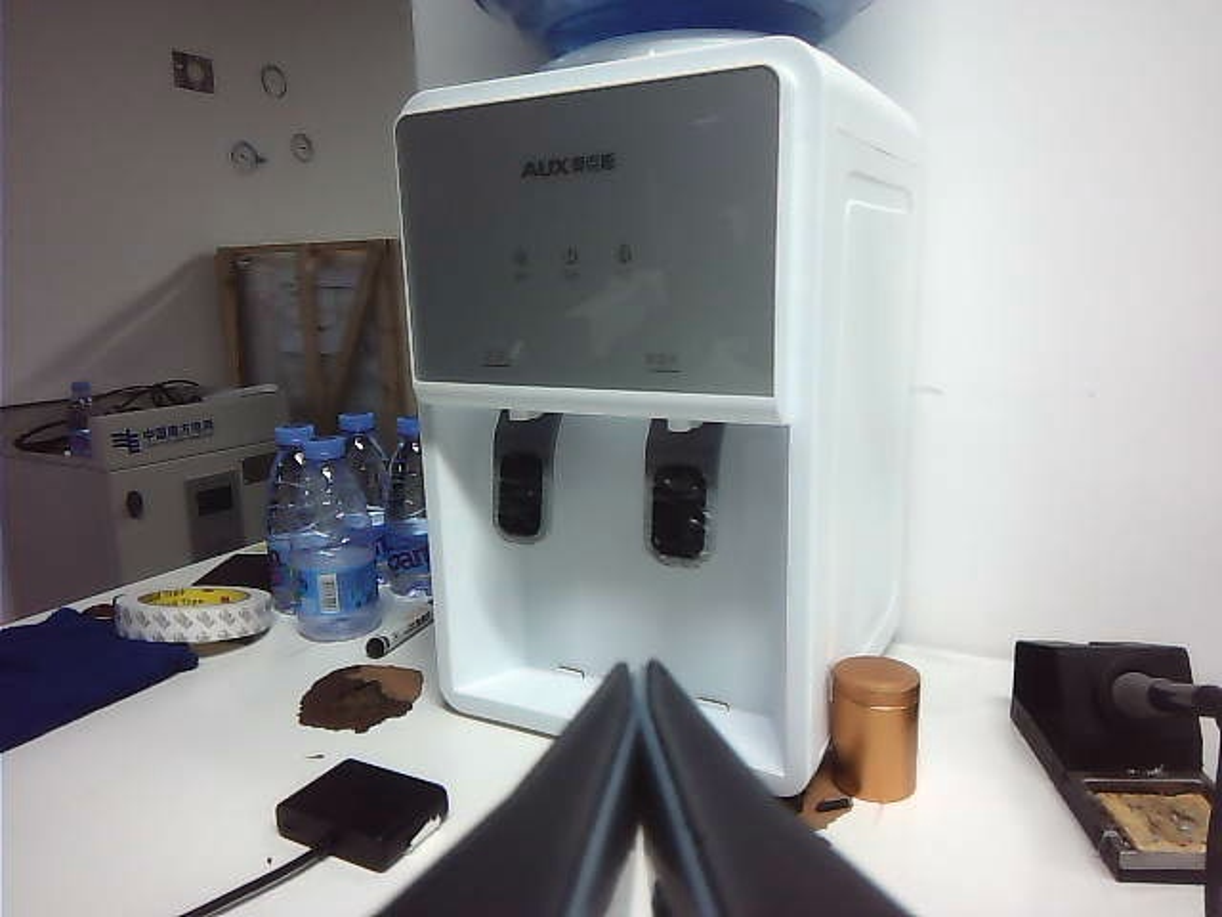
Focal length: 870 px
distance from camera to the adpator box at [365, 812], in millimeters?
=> Close to 432 mm.
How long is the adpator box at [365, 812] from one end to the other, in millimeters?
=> Probably 74 mm.
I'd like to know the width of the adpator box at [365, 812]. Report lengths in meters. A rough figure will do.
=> Roughly 0.05 m.
